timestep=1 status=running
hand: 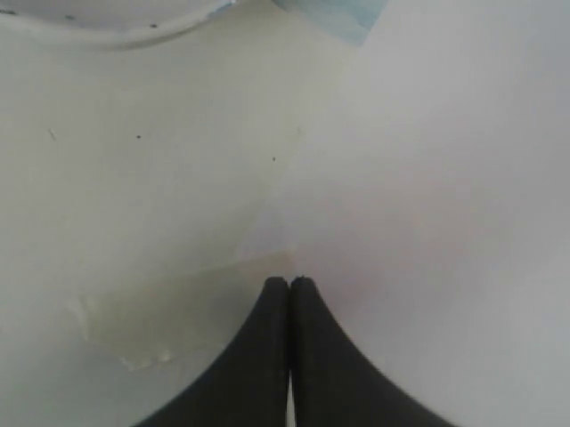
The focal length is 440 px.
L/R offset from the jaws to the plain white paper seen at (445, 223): Right 5.1 cm
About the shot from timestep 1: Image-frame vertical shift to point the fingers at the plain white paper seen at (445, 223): Up
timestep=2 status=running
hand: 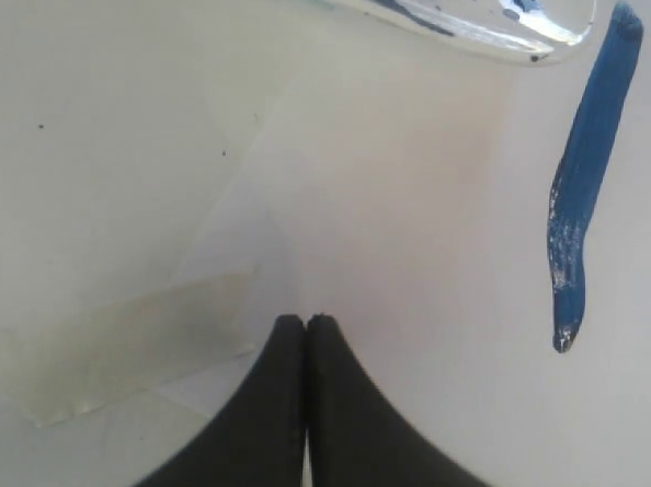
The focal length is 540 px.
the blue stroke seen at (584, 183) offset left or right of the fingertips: Right 8.8 cm
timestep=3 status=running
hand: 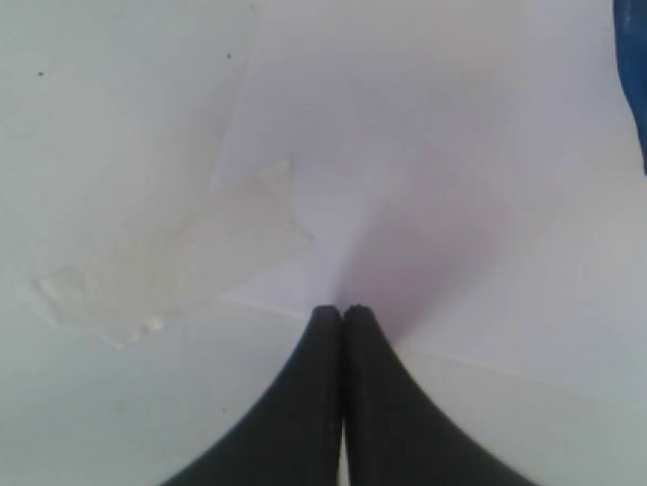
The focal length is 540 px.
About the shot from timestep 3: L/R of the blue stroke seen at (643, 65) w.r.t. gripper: Right
